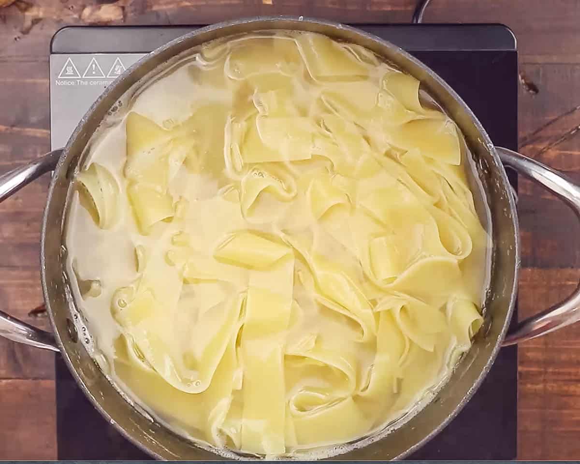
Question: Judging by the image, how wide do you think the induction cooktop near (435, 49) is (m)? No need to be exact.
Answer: 0.29 metres.

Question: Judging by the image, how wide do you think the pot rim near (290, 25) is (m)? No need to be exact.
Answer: 0.26 metres.

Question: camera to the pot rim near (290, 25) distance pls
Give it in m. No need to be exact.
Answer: 0.53 metres.

